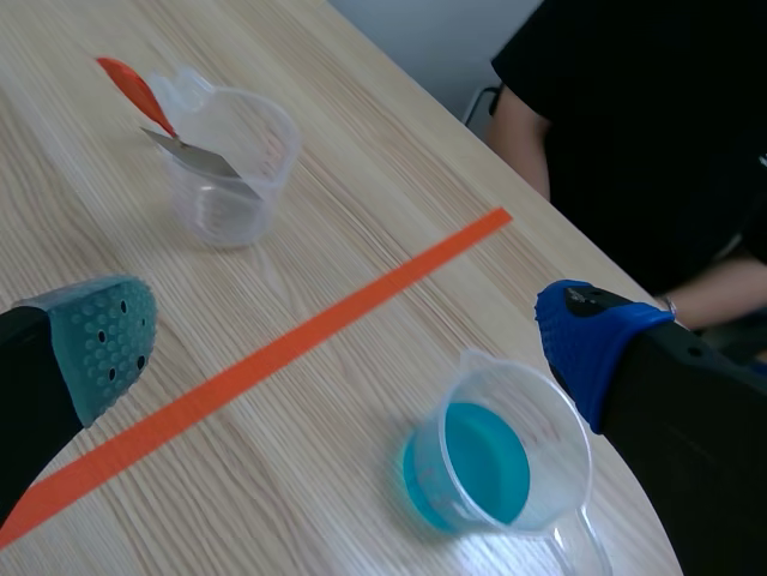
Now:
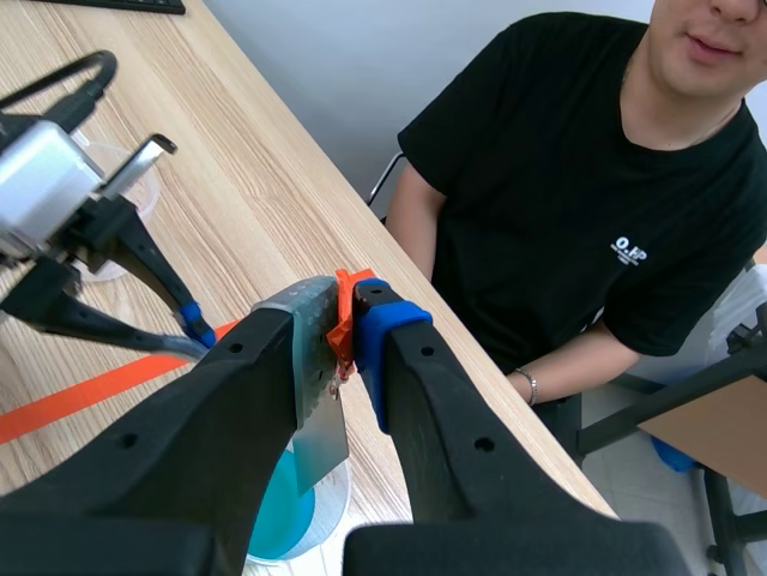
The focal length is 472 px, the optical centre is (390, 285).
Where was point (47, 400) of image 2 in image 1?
[220, 376]
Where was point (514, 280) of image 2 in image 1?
[645, 206]
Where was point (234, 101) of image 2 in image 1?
[321, 44]
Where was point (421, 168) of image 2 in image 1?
[524, 95]
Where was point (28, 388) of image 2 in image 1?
[199, 366]
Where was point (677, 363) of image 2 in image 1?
out of view
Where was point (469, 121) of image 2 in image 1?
[582, 31]
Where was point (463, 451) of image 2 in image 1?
on the gripper
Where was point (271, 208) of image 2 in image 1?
[388, 152]
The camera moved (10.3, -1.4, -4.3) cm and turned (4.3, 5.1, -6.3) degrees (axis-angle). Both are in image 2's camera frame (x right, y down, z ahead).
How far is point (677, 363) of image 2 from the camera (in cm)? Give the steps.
Match in image 1: out of view, so can't triangulate
Depth ≈ 162.3 cm
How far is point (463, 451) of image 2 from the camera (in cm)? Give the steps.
Match in image 1: it moves with the camera, so can't triangulate
Depth ≈ 6.5 cm
